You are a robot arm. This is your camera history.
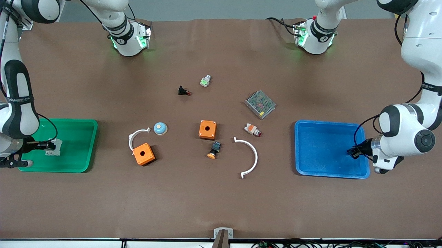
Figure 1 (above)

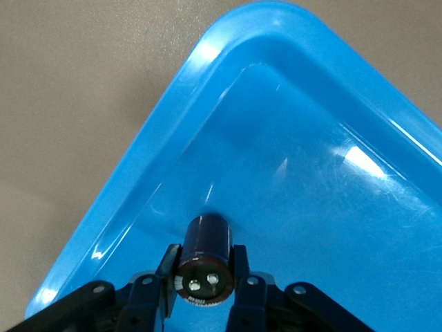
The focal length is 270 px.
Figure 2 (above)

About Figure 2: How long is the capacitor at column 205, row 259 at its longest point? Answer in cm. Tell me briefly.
Around 5.2 cm, longest side.

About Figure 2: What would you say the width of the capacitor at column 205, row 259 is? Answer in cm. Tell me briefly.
roughly 2.5 cm

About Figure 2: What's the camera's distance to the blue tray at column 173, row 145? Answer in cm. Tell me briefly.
14.6 cm from the camera.

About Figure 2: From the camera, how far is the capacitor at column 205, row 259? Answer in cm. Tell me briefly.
Roughly 12.7 cm.

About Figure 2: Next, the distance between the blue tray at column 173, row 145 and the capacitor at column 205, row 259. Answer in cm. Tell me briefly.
That's roughly 6.2 cm.

